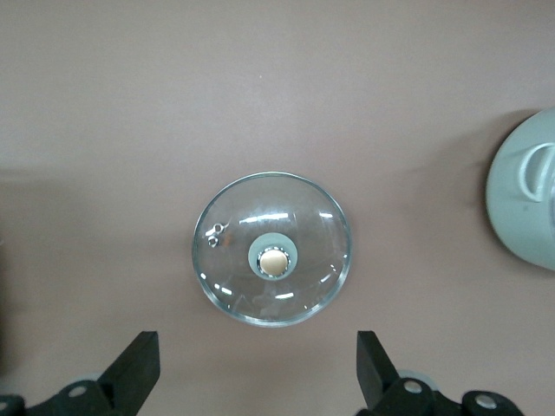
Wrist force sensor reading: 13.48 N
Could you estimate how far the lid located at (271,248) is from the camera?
Approximately 0.451 metres.

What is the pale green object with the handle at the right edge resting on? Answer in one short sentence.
It is resting on a plain beige surface.

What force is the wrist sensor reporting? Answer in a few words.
13.48 N

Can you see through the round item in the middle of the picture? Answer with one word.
Yes

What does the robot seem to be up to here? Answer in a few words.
Possibly picking up a glass lid

